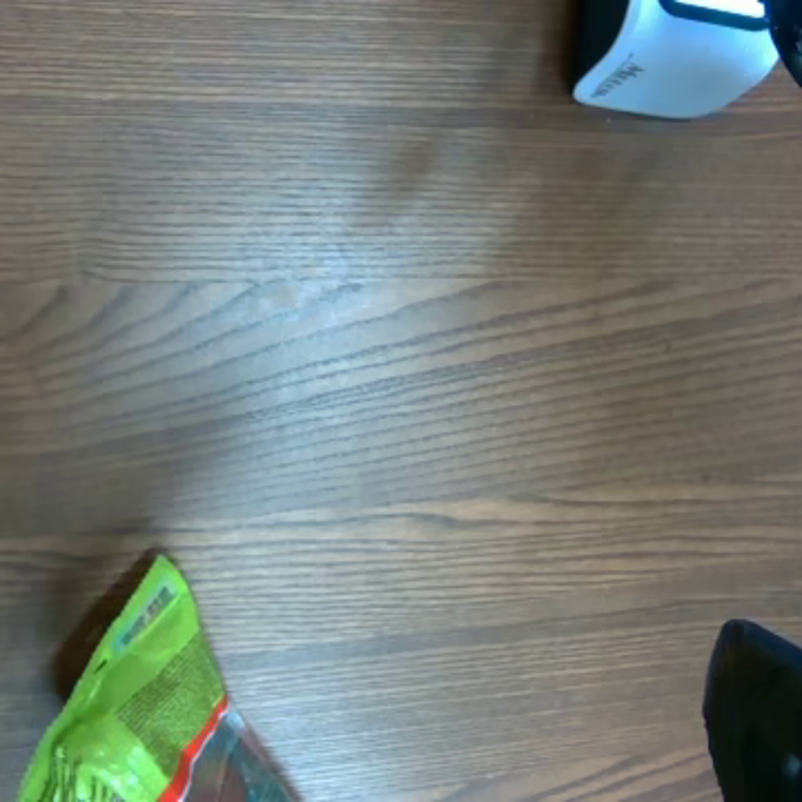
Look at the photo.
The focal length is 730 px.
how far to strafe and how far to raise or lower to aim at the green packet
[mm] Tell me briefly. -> Shift it 72 millimetres to the left and 193 millimetres down.
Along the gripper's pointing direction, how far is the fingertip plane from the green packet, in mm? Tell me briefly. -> Approx. 141 millimetres.
